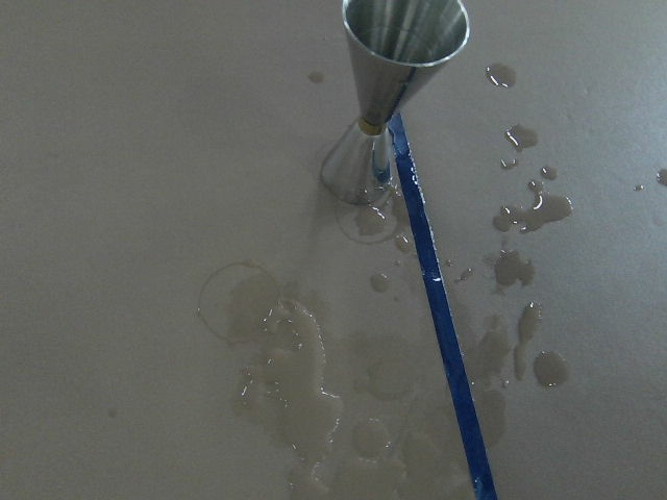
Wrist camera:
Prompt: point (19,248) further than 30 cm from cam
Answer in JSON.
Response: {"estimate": false}

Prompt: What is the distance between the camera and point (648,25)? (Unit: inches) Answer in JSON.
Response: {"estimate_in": 14.3}

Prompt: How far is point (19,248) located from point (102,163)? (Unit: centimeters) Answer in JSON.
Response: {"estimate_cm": 6.2}

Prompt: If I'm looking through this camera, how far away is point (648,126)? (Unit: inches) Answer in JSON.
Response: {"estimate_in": 12.8}

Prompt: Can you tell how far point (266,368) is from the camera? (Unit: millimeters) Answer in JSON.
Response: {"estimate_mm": 241}

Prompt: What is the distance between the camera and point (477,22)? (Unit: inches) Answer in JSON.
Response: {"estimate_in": 13.5}

